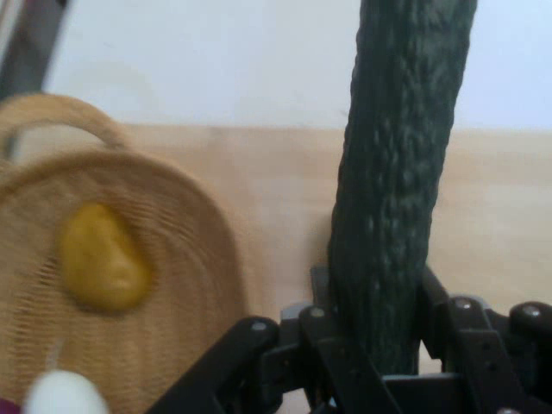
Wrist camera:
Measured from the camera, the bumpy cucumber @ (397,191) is 145 mm away.
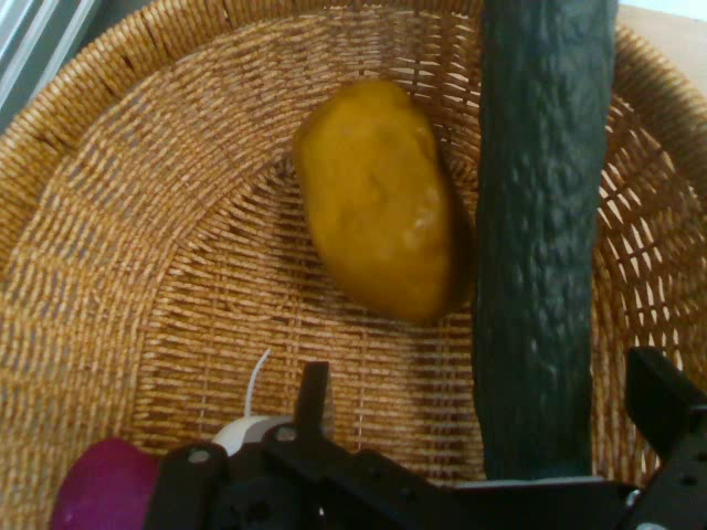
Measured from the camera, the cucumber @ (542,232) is 193 mm away.
